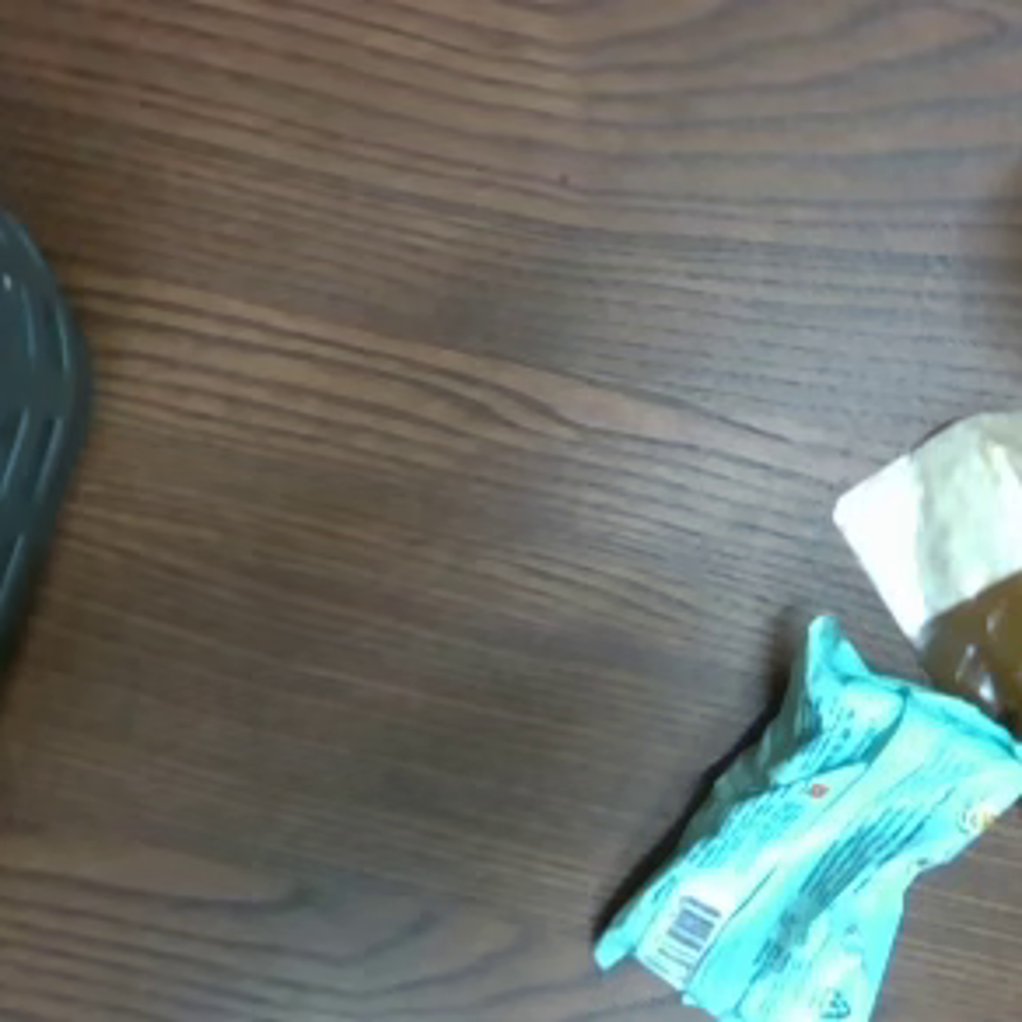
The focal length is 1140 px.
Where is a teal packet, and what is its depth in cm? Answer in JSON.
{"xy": [887, 771], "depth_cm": 30.7}
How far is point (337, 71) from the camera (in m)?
0.314
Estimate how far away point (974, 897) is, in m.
0.344
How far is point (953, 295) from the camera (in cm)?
32.3
